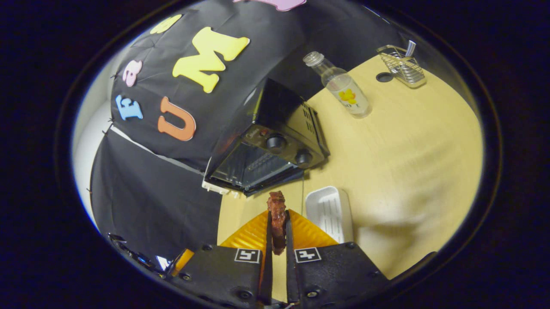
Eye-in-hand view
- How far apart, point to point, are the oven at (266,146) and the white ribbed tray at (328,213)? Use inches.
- around 7.3 in
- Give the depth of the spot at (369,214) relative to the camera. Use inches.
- around 6.9 in
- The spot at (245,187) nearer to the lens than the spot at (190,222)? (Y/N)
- Y
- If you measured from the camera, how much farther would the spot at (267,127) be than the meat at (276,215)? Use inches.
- around 3.4 in
